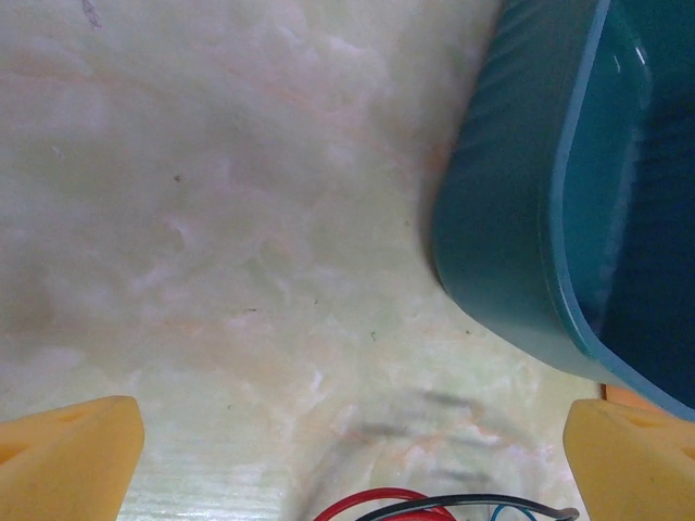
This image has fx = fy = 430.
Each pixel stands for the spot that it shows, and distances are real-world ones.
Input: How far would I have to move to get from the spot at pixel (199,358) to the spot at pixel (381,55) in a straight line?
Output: ~13.4 cm
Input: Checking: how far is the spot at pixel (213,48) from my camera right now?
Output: ~13.4 cm
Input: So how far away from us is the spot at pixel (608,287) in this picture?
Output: ~24.6 cm
